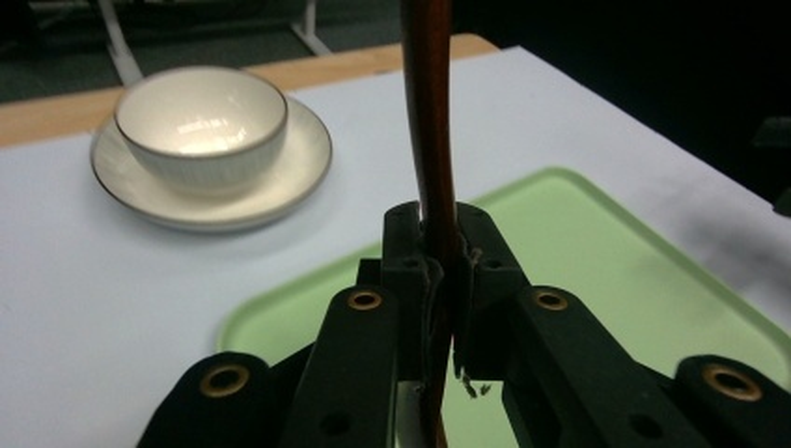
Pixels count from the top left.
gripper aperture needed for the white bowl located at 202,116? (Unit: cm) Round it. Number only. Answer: 11
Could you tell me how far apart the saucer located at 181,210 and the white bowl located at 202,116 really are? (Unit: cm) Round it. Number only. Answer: 9
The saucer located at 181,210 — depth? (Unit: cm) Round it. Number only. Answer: 29
